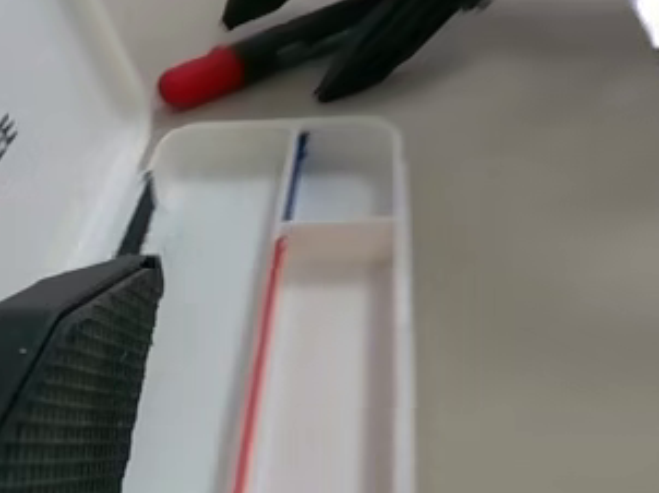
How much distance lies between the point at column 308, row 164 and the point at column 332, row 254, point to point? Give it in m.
It comes to 0.057 meters.

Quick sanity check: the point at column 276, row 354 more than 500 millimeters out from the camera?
No

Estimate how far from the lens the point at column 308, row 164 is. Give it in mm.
That's 301 millimeters.

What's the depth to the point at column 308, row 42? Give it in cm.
The depth is 36.5 centimeters.

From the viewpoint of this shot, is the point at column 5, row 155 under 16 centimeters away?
No

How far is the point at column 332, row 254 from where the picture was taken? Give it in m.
Its depth is about 0.253 meters.

